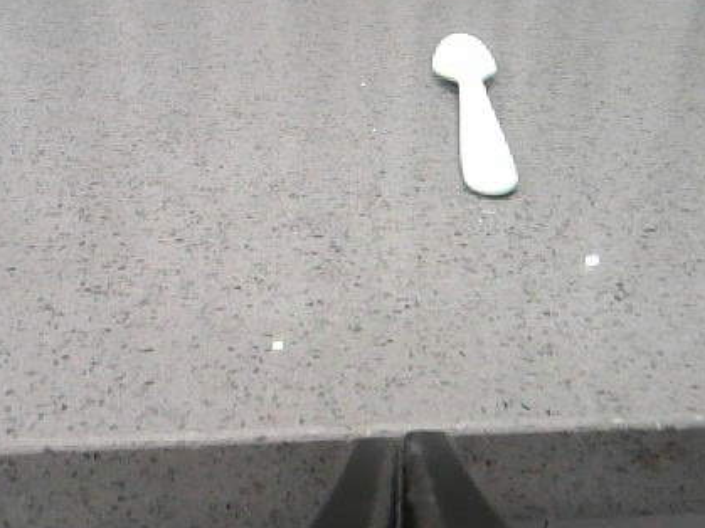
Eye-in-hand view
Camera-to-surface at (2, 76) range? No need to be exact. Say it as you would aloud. Four hundred thirty millimetres
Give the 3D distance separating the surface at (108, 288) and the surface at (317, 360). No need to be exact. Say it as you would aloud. Seventy-eight millimetres
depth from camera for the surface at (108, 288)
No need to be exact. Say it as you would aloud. Two hundred seventy-eight millimetres
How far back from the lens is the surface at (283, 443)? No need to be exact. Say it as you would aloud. Two hundred twenty-three millimetres
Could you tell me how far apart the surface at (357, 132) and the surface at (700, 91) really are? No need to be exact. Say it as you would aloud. One hundred eighty-eight millimetres
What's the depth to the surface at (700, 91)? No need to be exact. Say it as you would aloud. Four hundred twenty-nine millimetres
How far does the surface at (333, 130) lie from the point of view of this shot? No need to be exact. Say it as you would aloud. Three hundred eighty-four millimetres
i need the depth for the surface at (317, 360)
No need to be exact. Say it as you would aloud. Two hundred forty-eight millimetres
